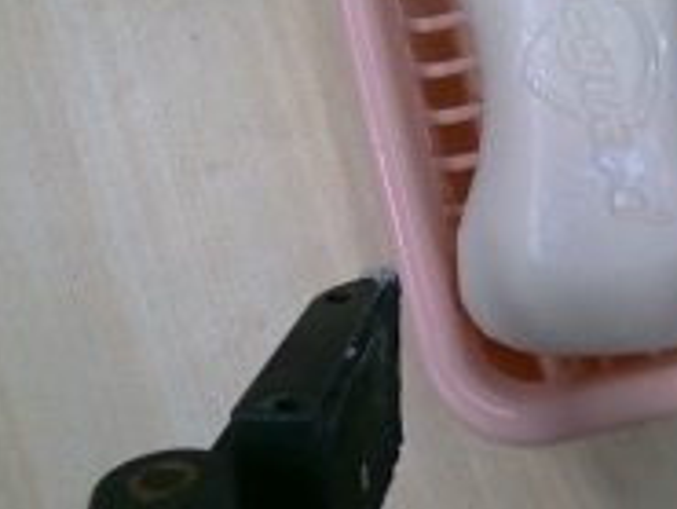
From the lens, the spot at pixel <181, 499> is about 0.068 m away.
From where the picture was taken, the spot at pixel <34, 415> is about 0.193 m away.
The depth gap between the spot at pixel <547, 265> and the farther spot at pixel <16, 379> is 0.072 m.
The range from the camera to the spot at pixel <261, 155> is 0.186 m.
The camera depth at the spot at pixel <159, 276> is 0.189 m.
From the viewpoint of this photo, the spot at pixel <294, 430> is 0.070 m away.
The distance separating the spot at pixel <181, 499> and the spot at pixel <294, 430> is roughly 0.010 m.
